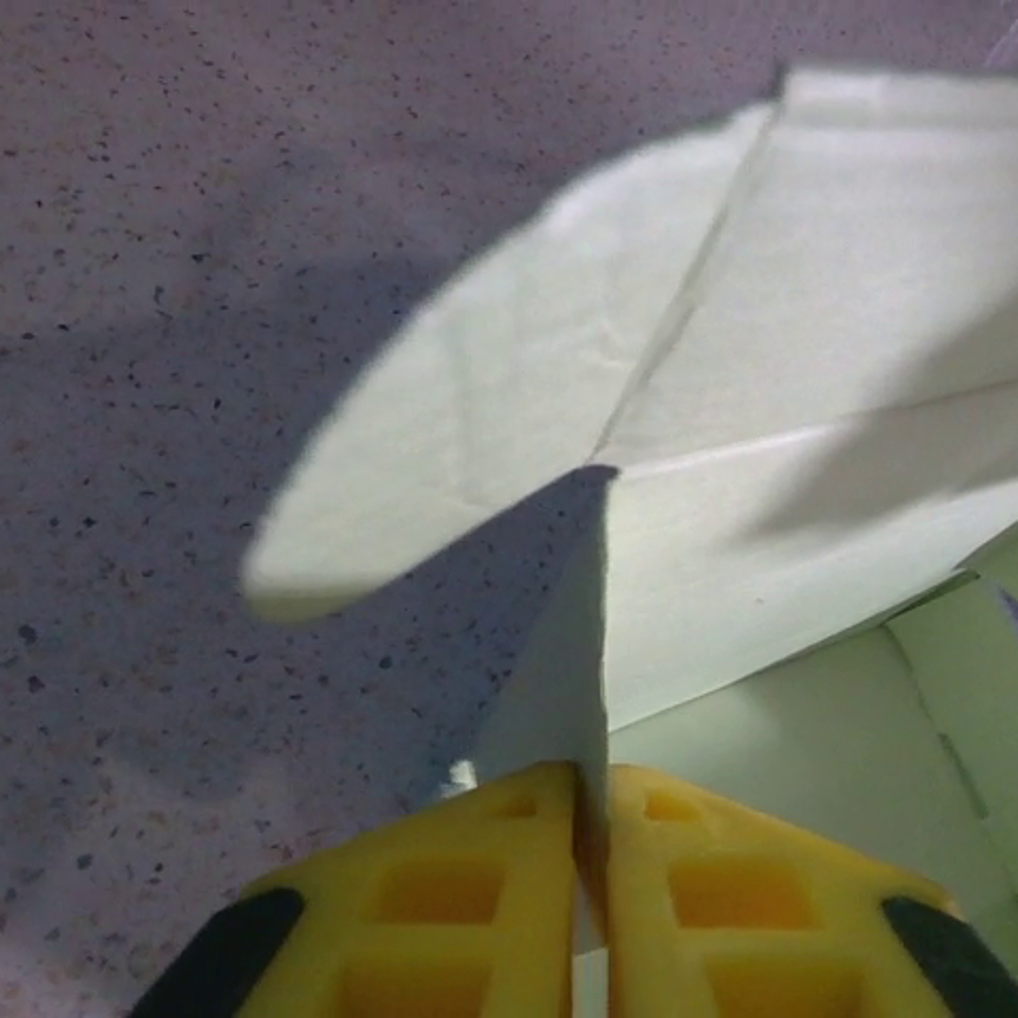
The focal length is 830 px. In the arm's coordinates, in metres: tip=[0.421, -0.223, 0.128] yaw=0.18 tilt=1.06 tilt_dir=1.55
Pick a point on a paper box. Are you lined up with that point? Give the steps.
Paper box: at (855, 319)
Spot straight below the gripper: (424, 907)
Offset right in the image ≈ 0.005 m
Offset up in the image ≈ 0.030 m
Image right, in the arm's axes = (cos(yaw), sin(yaw)) = (cos(0.18), sin(0.18)) = (0.984, 0.179)
Image up, in the arm's axes = (-sin(yaw), cos(yaw)) = (-0.179, 0.984)
Move = offset right * image right + offset up * image up = 0.005 * (0.984, 0.179) + 0.030 * (-0.179, 0.984) = (0.000, 0.030) m
Goal = tip + move = (0.421, -0.223) + (0.000, 0.030) = (0.421, -0.193) m
Distance to move = sqrt(0.000^2 + 0.030^2) = 0.030 m
Lined up (within 0.02 m)? 0.030 >= 0.02, so no
